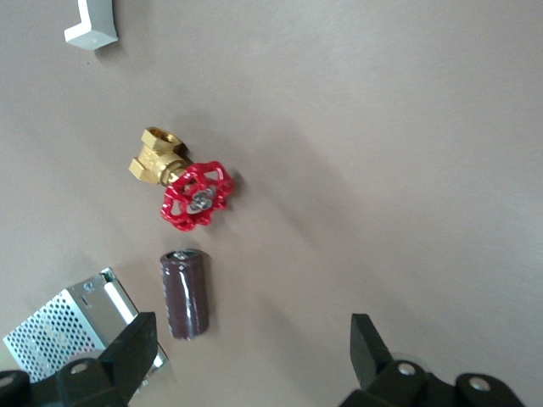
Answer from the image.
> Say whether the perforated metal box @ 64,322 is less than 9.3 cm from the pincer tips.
No
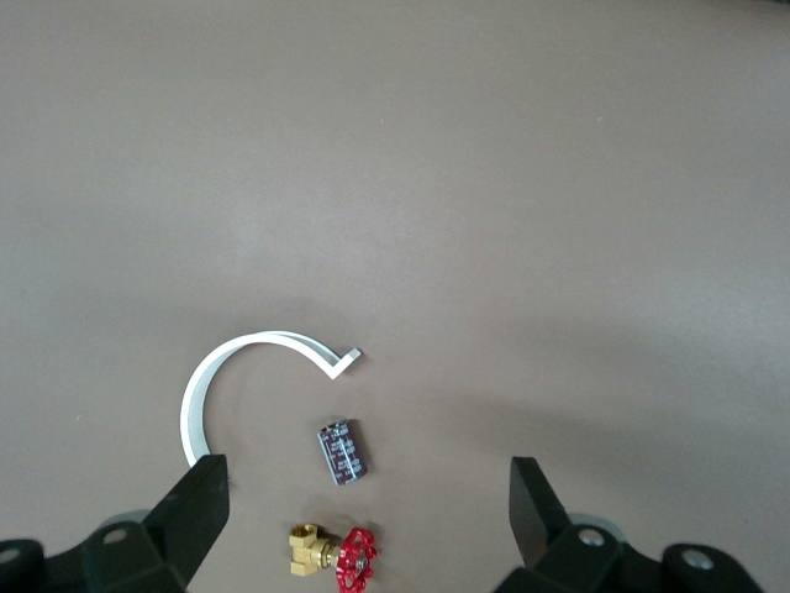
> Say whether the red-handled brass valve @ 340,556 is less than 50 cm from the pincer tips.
Yes
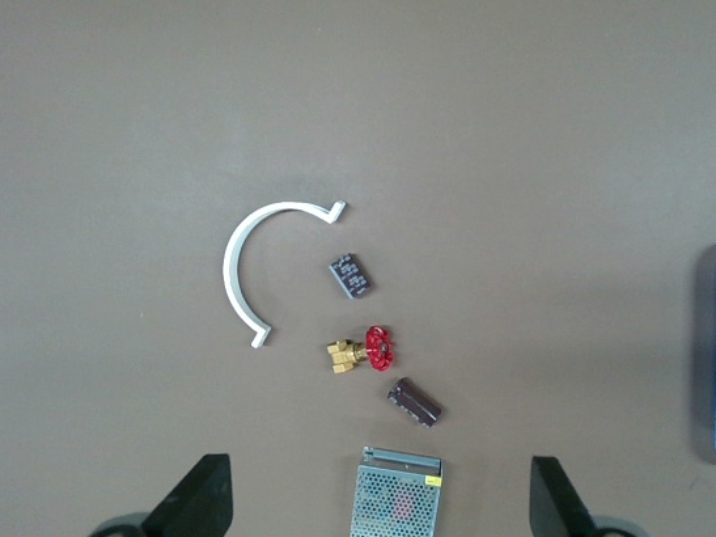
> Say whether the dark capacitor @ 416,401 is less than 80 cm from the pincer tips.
Yes
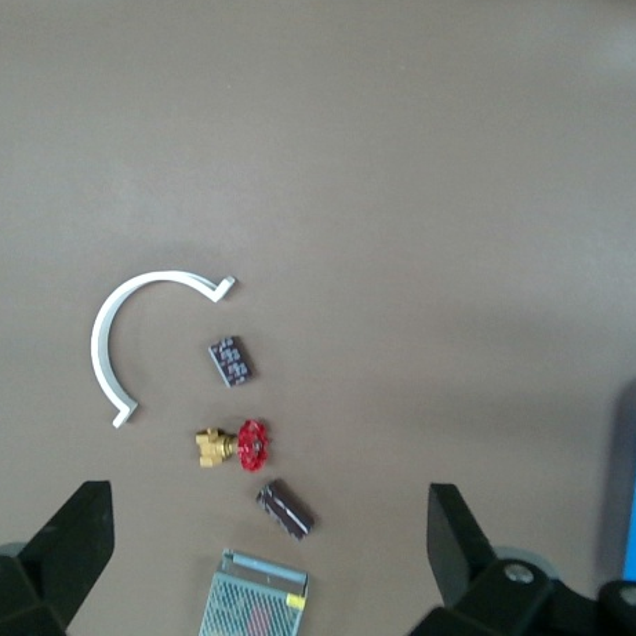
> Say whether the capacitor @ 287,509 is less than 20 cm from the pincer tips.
No
